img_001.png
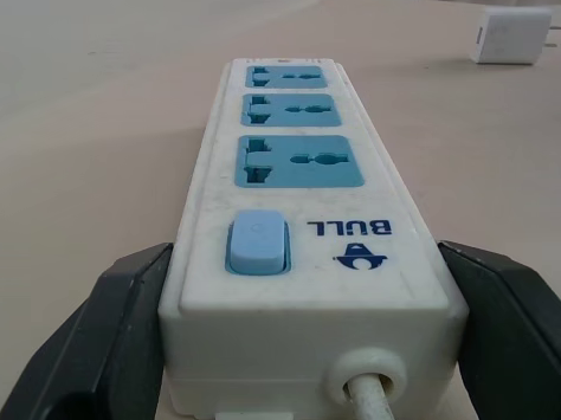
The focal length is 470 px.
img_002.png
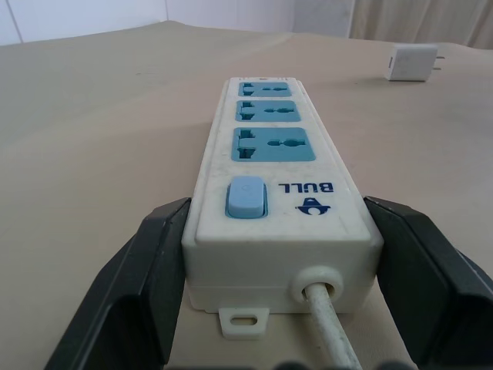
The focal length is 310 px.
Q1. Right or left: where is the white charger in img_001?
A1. Right.

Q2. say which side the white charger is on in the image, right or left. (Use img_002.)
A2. Right.

